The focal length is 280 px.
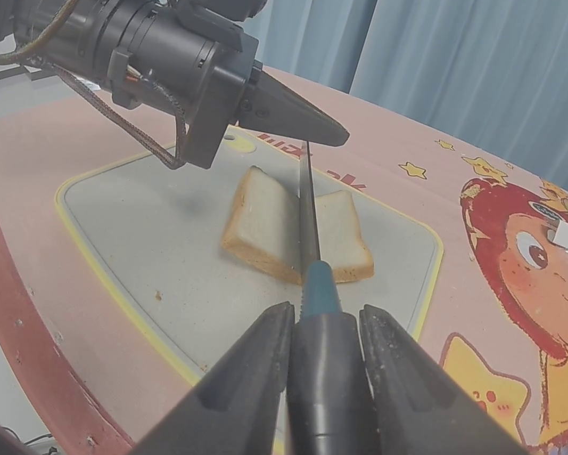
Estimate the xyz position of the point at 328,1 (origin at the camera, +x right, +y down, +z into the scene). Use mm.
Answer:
(139, -832, 803)

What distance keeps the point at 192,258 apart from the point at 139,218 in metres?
0.051

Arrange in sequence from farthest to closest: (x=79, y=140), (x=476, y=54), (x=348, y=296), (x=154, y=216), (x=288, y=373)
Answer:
(x=476, y=54) → (x=79, y=140) → (x=154, y=216) → (x=348, y=296) → (x=288, y=373)

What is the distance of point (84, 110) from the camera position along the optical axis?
285 mm

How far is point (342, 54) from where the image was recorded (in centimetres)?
87.7

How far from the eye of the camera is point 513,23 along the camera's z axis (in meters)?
0.528

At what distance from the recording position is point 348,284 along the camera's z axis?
0.173m

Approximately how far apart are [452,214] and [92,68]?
1.023 ft

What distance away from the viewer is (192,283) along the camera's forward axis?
158 mm

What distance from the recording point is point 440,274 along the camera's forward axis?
0.191m

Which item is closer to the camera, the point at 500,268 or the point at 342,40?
the point at 500,268

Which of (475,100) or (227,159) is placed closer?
(227,159)

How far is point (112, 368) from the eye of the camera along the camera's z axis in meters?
0.117

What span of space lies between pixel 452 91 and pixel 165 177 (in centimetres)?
100.0

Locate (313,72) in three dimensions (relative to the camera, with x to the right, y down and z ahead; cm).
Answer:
(10.6, -62.5, 100.6)

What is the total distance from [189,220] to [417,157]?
0.299 meters

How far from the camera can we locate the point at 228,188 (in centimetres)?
22.4

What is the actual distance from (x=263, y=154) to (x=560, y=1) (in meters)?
1.063

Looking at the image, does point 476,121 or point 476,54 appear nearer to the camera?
point 476,54

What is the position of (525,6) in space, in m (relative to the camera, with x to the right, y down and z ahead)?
(0.754, -0.671, 0.477)

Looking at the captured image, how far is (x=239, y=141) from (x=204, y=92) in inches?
6.80

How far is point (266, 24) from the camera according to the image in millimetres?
1001

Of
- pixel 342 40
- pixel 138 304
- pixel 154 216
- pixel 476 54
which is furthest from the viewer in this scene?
pixel 342 40
